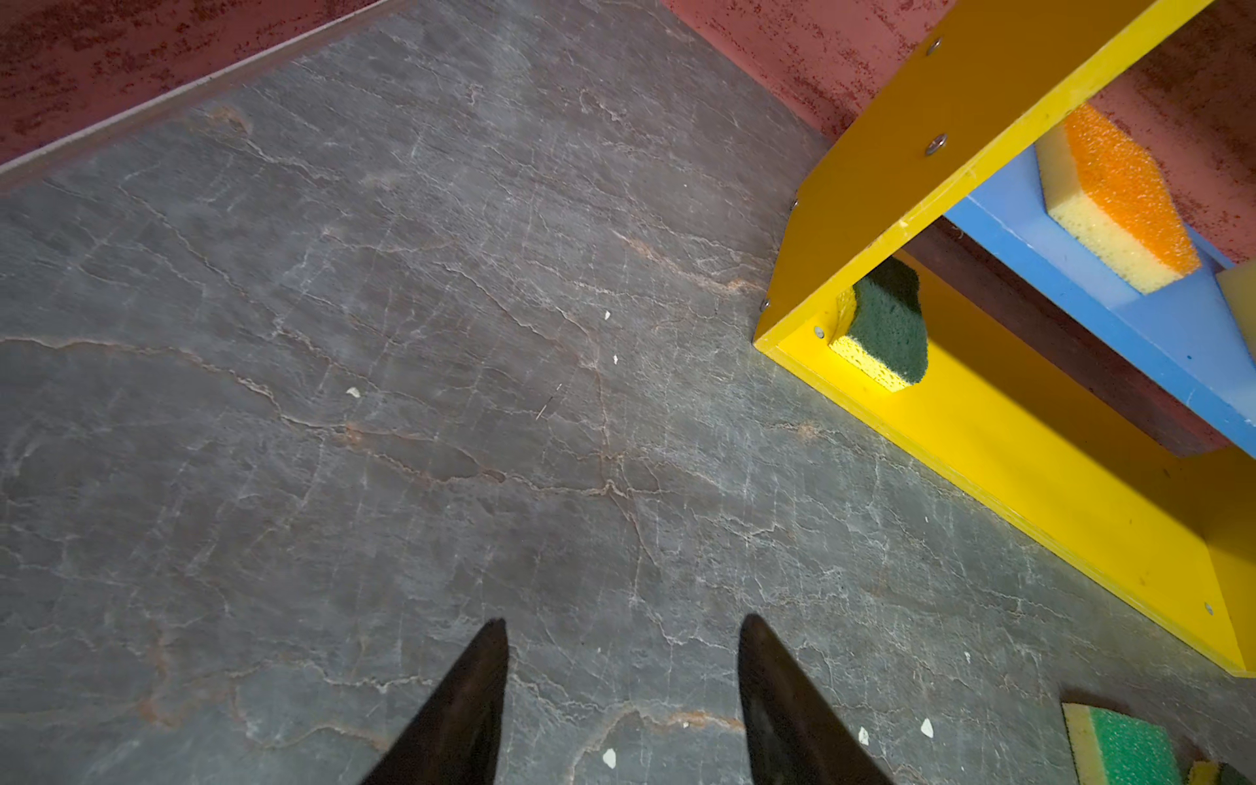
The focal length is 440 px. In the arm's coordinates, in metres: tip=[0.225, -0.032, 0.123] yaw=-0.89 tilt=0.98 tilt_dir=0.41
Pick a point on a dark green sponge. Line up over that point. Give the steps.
Dark green sponge: pixel (890, 326)
Where the gripper would land: (517, 635)
Error right in the image ≈ 0.250 m
Error up in the image ≈ 0.188 m
Image right, in the arm's axes = (cos(yaw), sin(yaw)) = (cos(-0.89), sin(-0.89)) = (0.629, -0.777)
Image up, in the arm's axes = (-sin(yaw), cos(yaw)) = (0.777, 0.629)
Move = error right * image right + error up * image up = 0.250 * (0.629, -0.777) + 0.188 * (0.777, 0.629) = (0.303, -0.076) m
Goal = tip + move = (0.225, -0.032) + (0.303, -0.076) = (0.528, -0.108) m
Distance to move = sqrt(0.303^2 + (-0.076)^2) = 0.312 m
Lined up to begin with (within 0.02 m)? 0.312 >= 0.02, so no
